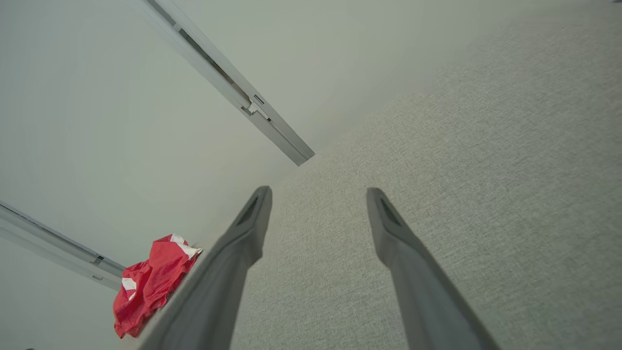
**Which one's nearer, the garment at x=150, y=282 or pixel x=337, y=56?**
the garment at x=150, y=282

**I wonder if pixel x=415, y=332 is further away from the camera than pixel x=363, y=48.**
no

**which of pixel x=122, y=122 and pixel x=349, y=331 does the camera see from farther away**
pixel x=122, y=122

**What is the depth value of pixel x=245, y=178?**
0.846 metres

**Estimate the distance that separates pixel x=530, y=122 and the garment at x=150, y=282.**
0.649 metres

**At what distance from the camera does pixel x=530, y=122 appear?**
0.202 metres

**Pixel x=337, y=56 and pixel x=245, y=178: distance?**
0.494 metres

